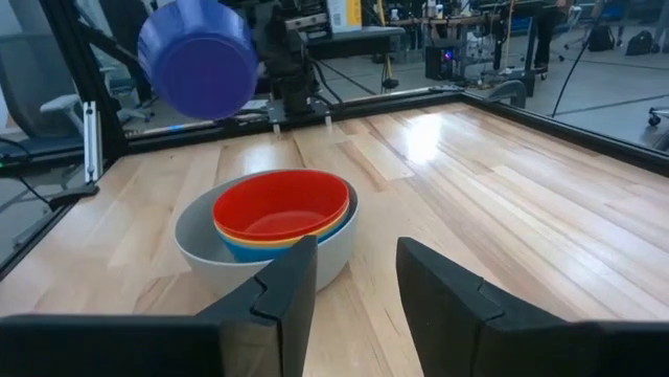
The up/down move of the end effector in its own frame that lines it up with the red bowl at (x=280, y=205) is 7.8 cm down.
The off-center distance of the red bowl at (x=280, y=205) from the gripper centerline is 6.2 cm to the left.
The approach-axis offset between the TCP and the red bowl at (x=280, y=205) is 21.7 cm.
